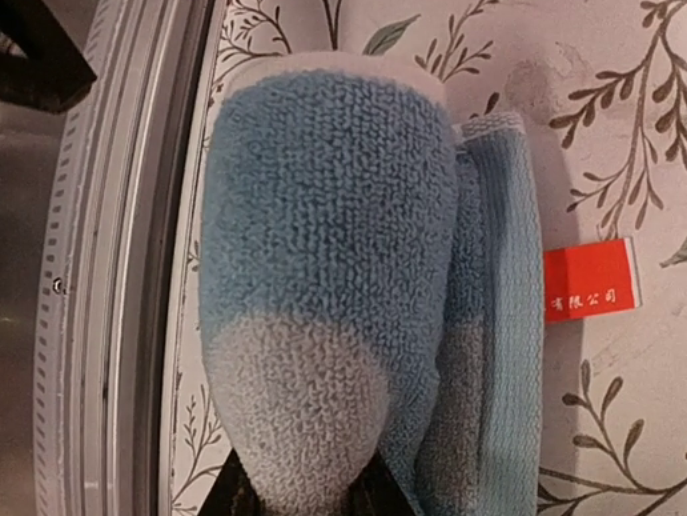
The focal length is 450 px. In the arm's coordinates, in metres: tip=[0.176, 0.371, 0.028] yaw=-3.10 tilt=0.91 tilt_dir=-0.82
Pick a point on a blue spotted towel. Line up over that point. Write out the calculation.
Blue spotted towel: pixel (373, 290)
Where the gripper would land: (368, 438)
Gap right in the picture ≈ 0.028 m
Gap up in the picture ≈ 0.038 m
Picture right, in the arm's axes = (cos(yaw), sin(yaw)) = (cos(-3.10), sin(-3.10)) = (-0.999, -0.042)
Picture up, in the arm's axes = (-sin(yaw), cos(yaw)) = (0.042, -0.999)
Move = gap right * picture right + gap up * picture up = 0.028 * (-0.999, -0.042) + 0.038 * (0.042, -0.999) = (-0.026, -0.039) m
Goal = tip + move = (0.176, 0.371) + (-0.026, -0.039) = (0.150, 0.332) m
Distance to move = sqrt((-0.026)^2 + (-0.039)^2) = 0.047 m
Lined up to begin with (within 0.02 m)? 0.047 >= 0.02, so no
